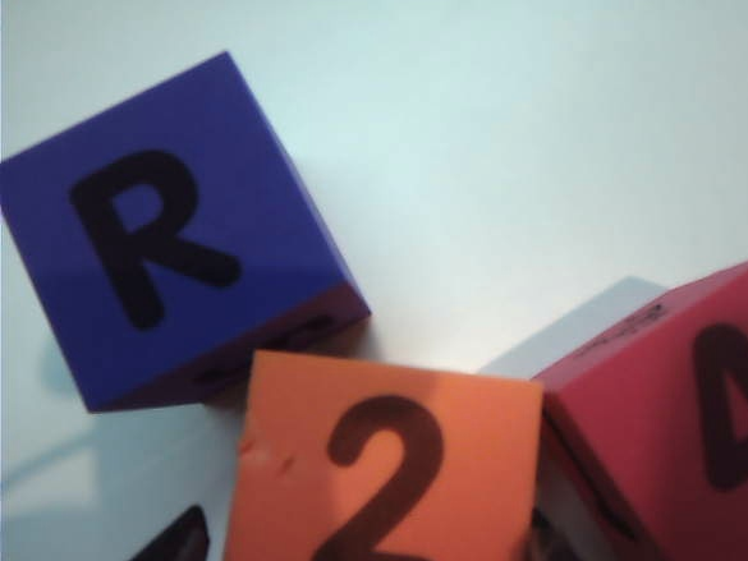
If the arm picks up the purple block at (x=180, y=252) and sets it down on the red cube at (x=683, y=412), is its sideways motion in the image leftward?
no
Suppose the purple block at (x=180, y=252) gets nudged to the left in the picture; would it end up more centred?
no
If the camera image is displayed rotated a half-turn, which side, left or right, would the orange block at (x=385, y=487) be on relative to the red cube at (x=683, y=412)?
right
